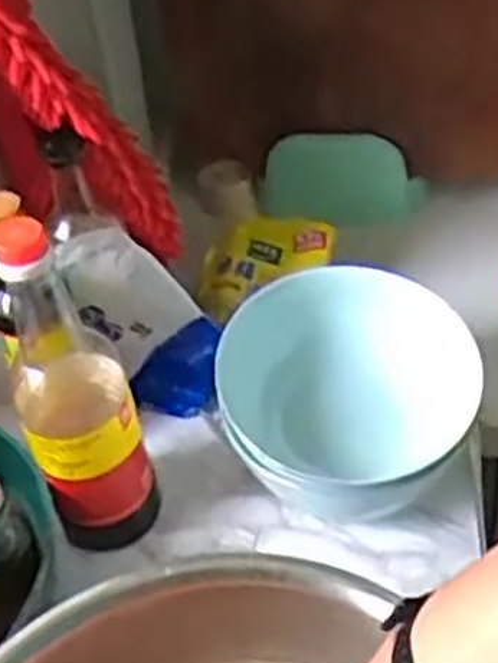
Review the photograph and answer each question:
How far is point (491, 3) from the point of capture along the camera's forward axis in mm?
985

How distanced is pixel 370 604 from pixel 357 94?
0.587m

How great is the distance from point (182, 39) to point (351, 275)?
34.3 cm

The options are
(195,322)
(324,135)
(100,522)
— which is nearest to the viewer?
(100,522)

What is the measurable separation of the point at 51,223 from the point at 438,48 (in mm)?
462

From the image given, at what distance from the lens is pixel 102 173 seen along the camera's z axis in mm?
786

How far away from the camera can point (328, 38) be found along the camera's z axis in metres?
0.988

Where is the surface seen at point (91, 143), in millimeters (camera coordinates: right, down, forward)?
(-115, -139, 740)

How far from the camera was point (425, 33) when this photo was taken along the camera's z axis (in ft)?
3.280

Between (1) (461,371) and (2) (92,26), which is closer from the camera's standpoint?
(1) (461,371)

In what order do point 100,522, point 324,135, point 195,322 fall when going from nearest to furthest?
1. point 100,522
2. point 195,322
3. point 324,135

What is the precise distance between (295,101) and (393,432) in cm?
40.4

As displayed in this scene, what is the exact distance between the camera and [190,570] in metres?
0.606

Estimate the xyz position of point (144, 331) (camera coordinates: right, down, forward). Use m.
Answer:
(-0.083, -0.001, 0.820)

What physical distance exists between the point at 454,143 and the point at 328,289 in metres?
0.365

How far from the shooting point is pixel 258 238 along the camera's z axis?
35.81 inches

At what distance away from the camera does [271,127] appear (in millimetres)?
1009

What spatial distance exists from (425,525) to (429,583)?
4.7 centimetres

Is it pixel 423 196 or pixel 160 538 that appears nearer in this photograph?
pixel 160 538

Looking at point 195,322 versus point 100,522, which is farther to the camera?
point 195,322

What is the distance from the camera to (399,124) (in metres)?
1.030

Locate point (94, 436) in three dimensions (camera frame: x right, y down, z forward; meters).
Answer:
(-0.103, 0.070, 0.691)

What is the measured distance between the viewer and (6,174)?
772 millimetres
